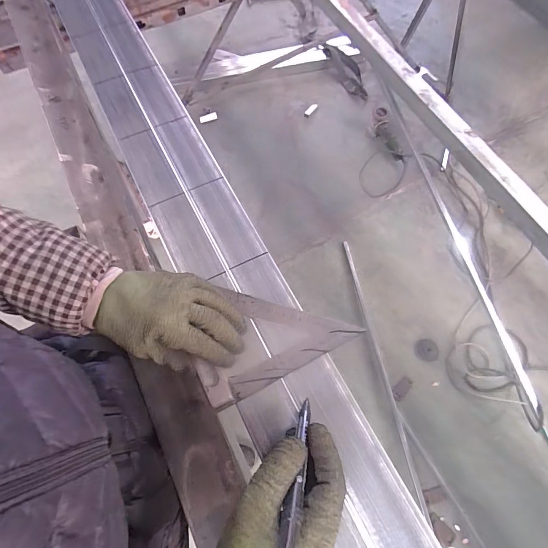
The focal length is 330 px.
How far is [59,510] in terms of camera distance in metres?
0.180

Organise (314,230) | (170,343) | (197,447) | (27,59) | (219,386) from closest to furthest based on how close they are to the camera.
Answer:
(170,343), (219,386), (197,447), (27,59), (314,230)

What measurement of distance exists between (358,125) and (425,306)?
0.949 m

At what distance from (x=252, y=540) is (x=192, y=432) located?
0.193m

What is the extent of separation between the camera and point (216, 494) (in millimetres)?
388

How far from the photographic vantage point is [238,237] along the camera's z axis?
1.462 ft

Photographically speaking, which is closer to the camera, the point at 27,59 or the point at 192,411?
the point at 192,411

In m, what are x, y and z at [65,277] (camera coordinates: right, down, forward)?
(-0.198, 0.003, 0.313)

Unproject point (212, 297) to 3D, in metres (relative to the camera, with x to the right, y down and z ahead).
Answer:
(-0.067, 0.026, 0.361)

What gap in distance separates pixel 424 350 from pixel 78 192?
1219mm

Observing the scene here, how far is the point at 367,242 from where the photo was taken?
4.704ft

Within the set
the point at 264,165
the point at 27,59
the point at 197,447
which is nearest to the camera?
the point at 197,447

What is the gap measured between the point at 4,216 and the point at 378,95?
1.743m

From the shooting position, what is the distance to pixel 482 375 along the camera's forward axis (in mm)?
1192

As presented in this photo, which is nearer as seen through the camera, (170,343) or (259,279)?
(170,343)

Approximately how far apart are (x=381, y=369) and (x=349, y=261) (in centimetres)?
44.8

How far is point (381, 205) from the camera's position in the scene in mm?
1492

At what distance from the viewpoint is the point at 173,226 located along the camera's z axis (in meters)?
0.455

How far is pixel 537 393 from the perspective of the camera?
46.04 inches

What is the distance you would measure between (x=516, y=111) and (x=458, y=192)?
0.593m

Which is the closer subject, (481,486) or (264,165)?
(481,486)

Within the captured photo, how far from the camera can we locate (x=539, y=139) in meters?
1.594

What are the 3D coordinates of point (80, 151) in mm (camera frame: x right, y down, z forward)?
(-340, -216, 581)
